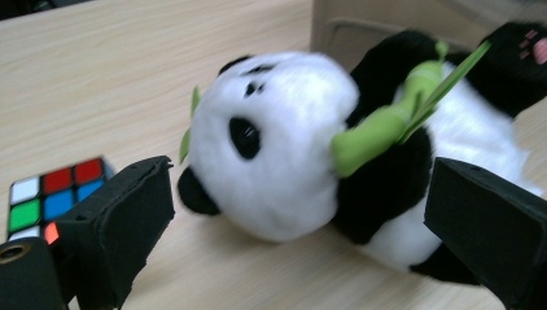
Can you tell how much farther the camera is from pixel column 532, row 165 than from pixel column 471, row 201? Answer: 7.6 inches.
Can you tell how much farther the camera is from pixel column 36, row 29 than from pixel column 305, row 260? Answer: 5.9 inches.
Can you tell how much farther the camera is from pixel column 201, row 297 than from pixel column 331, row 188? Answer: 1.7 inches.
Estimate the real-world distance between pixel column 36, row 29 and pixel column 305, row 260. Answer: 17.2 inches.
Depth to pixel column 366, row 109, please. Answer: 6.9 inches.
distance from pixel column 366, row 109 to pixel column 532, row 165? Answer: 8.3 inches.
